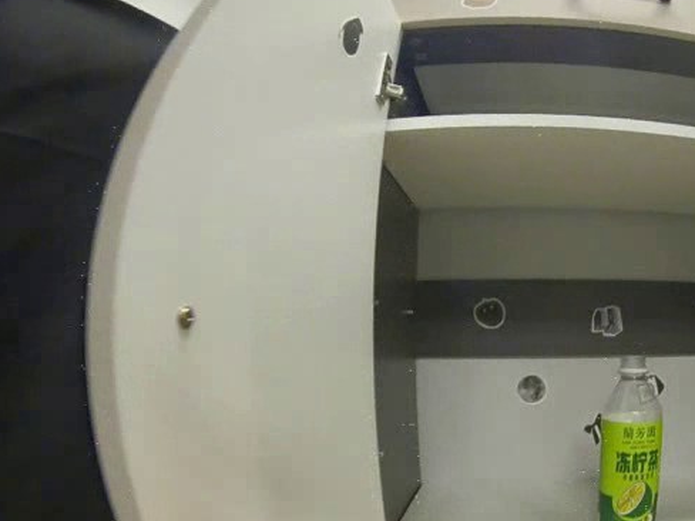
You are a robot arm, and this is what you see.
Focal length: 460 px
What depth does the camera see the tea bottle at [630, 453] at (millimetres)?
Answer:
About 309 mm
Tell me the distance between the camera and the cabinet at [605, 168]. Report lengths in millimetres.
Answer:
About 425 mm
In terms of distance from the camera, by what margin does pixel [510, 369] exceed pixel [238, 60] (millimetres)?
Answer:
About 378 mm
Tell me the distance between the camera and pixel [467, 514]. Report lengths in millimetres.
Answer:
About 443 mm
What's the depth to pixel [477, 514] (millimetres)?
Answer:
About 438 mm
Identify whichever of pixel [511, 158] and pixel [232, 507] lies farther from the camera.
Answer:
Pixel [511, 158]
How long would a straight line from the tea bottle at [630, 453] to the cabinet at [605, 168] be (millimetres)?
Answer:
About 332 mm
